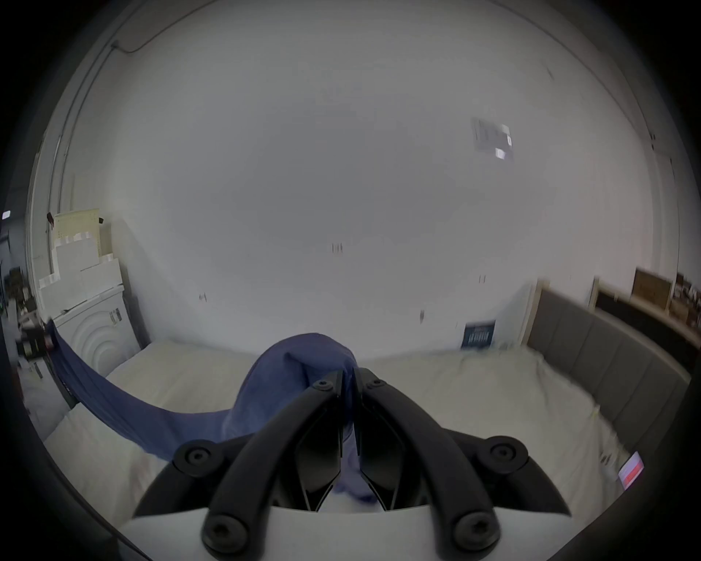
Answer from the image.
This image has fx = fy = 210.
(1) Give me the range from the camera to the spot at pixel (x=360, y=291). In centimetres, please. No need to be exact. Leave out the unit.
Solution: 80
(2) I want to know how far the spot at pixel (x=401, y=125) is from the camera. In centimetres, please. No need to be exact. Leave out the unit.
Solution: 63
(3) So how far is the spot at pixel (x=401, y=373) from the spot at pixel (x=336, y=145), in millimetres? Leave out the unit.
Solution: 884
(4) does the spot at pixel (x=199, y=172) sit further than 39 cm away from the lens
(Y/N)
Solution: Y
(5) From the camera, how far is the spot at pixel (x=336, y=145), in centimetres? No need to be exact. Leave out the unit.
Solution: 66
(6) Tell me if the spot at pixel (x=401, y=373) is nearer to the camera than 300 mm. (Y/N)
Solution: N
